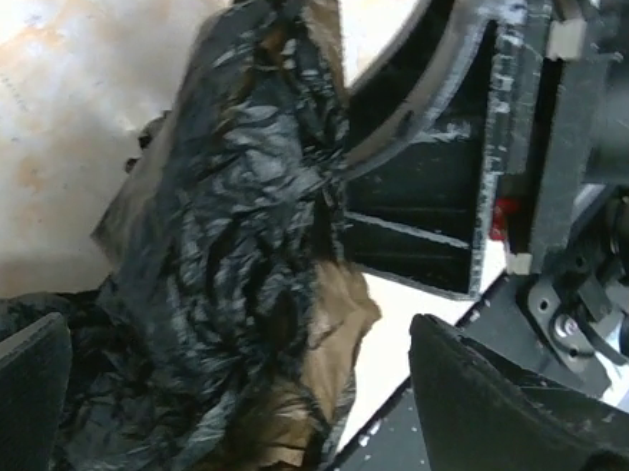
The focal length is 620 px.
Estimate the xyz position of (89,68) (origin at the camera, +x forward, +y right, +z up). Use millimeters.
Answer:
(265, -100, 74)

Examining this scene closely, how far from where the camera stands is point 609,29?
0.507 ft

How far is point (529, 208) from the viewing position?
0.198m

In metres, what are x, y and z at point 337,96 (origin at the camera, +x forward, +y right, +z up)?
(0.168, 0.005, 0.037)

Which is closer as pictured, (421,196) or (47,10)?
(421,196)

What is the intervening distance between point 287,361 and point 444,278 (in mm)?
61

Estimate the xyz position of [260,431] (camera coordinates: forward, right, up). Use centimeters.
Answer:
(19.6, -1.8, -6.3)

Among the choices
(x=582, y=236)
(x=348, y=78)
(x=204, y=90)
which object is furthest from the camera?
(x=582, y=236)

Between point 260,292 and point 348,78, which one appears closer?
point 260,292

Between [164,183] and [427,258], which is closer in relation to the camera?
[164,183]

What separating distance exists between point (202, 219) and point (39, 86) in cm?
13.9

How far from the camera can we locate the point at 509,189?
0.648 feet

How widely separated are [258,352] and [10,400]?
0.284 feet

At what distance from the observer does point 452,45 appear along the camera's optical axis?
166 mm

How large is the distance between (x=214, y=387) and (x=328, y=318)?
0.041 m

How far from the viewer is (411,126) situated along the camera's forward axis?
7.22 inches

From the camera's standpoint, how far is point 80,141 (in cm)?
26.3

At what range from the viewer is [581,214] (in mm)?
415

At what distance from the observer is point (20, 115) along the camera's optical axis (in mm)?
250

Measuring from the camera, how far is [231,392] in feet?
0.593

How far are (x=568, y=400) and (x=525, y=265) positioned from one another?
0.114 metres

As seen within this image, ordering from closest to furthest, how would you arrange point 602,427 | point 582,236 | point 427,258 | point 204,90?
point 602,427 < point 204,90 < point 427,258 < point 582,236

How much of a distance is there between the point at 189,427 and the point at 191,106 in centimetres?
9.3
